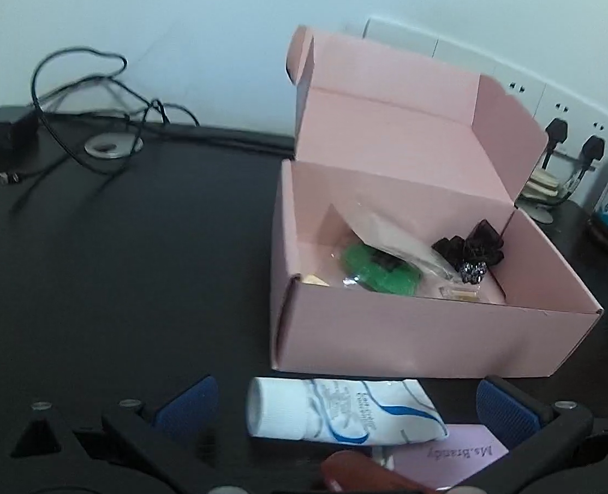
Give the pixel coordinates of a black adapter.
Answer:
(3,132)

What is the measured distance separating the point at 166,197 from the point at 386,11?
12.74 inches

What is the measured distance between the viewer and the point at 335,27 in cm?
41.8

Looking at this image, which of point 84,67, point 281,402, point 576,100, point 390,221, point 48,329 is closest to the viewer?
point 281,402

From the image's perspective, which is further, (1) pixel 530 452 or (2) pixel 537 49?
(2) pixel 537 49

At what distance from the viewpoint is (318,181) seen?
0.26 metres

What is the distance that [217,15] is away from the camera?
400mm

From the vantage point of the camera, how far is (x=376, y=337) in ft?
0.57

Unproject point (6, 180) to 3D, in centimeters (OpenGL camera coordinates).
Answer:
(-23.3, 5.7, -25.3)

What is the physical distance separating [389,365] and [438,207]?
130 mm

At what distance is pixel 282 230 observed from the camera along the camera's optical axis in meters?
0.18

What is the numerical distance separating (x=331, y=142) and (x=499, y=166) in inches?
5.48

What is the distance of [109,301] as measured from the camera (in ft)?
0.66

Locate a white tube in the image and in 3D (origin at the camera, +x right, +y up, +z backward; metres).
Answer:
(341, 412), at (0.014, -0.067, -0.156)

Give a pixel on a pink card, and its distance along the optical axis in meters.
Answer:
(455, 454), 0.155 meters

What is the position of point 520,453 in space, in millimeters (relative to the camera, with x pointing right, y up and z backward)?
(42, -40, -64)

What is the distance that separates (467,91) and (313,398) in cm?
31.1

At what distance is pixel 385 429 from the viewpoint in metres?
0.15

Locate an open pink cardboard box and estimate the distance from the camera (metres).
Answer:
[422,340], 0.178 metres

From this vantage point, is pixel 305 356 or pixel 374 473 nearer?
pixel 374 473

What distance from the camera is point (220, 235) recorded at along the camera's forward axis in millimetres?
275
